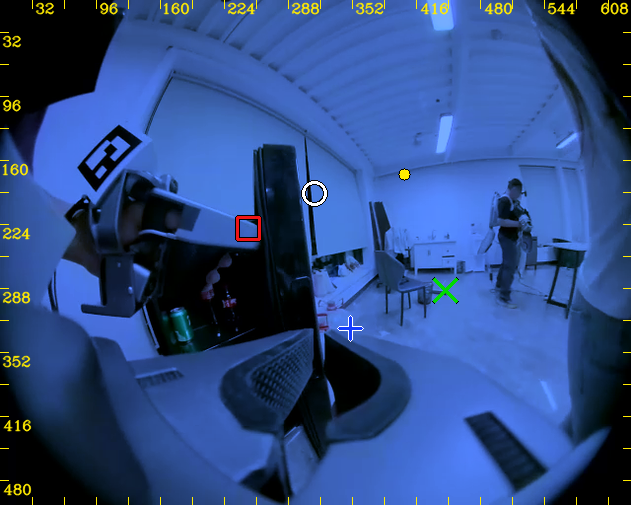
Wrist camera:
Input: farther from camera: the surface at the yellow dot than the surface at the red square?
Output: yes
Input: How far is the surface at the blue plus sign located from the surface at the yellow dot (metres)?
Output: 4.15 m
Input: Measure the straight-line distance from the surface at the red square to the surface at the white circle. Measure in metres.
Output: 1.96 m
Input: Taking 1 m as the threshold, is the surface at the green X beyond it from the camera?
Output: yes
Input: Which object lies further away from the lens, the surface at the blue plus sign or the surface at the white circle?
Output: the surface at the white circle
